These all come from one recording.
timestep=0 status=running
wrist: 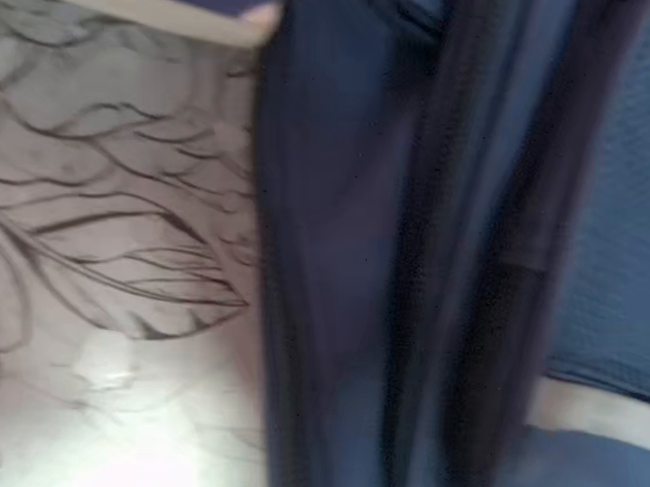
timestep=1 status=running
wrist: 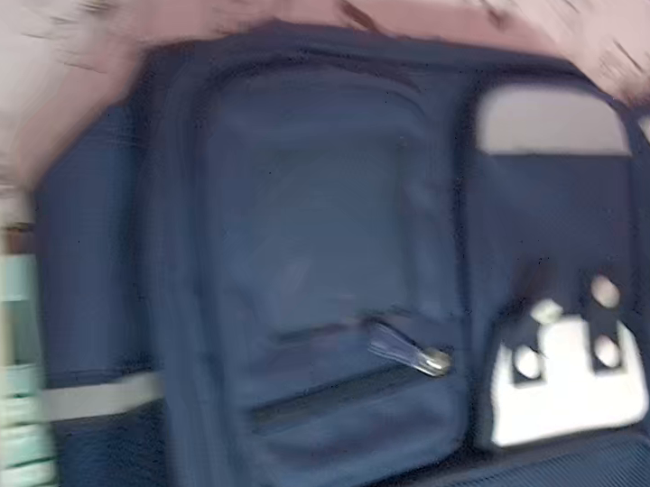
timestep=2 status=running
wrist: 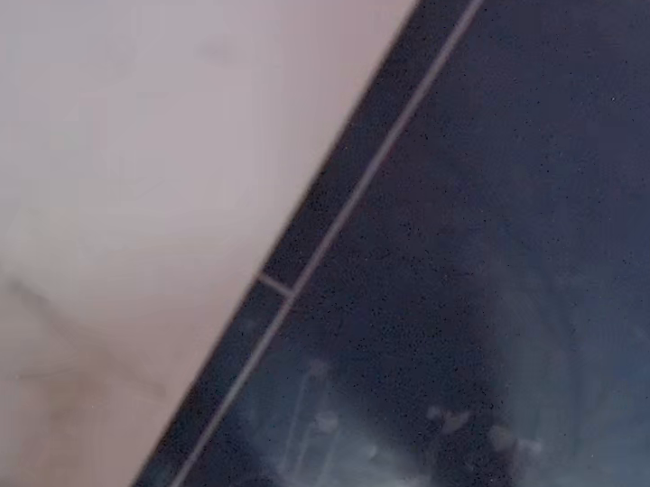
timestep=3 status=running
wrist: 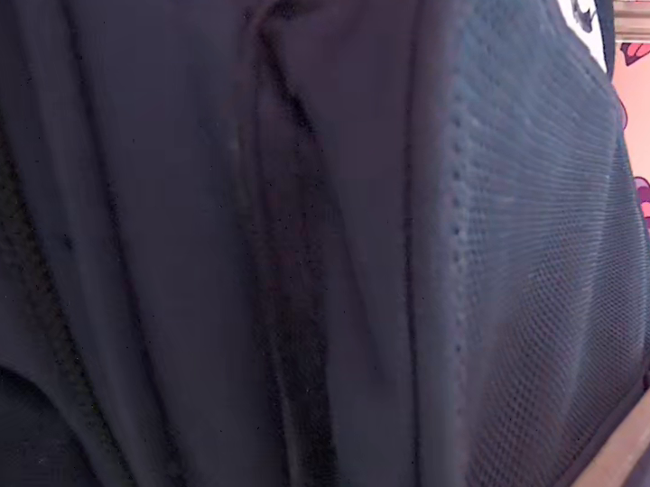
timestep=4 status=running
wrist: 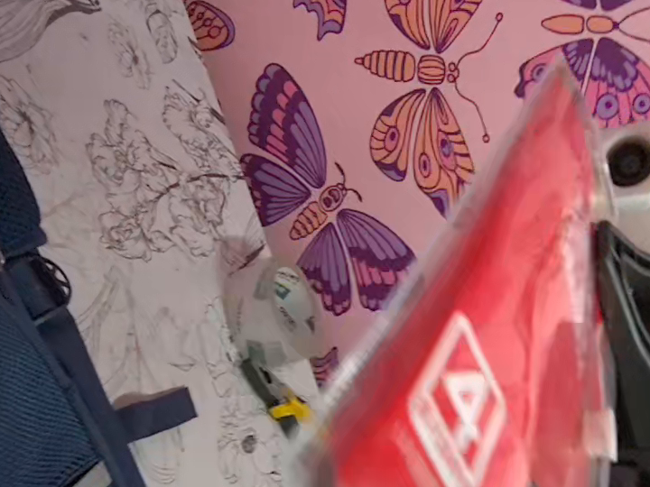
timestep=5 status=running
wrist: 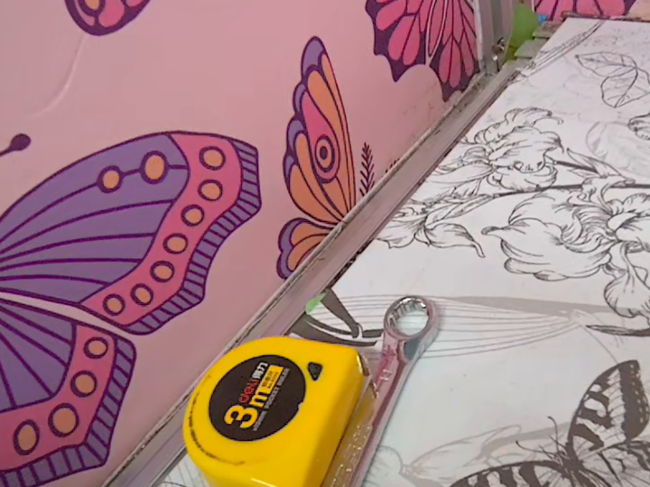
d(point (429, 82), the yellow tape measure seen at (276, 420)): 29.7 centimetres
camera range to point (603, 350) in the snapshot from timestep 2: 7.7 centimetres
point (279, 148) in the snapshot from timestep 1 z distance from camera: 26.9 centimetres
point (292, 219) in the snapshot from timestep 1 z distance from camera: 27.0 centimetres
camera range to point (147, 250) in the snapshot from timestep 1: 25.0 centimetres
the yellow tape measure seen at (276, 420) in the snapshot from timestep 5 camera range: 20.9 centimetres
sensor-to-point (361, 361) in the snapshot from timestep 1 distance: 27.7 centimetres
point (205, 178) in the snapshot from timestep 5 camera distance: 31.2 centimetres
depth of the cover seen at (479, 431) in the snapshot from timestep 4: 8.6 centimetres
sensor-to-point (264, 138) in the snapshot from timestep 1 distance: 26.6 centimetres
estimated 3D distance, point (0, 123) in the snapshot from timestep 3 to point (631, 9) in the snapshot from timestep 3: 75.5 centimetres
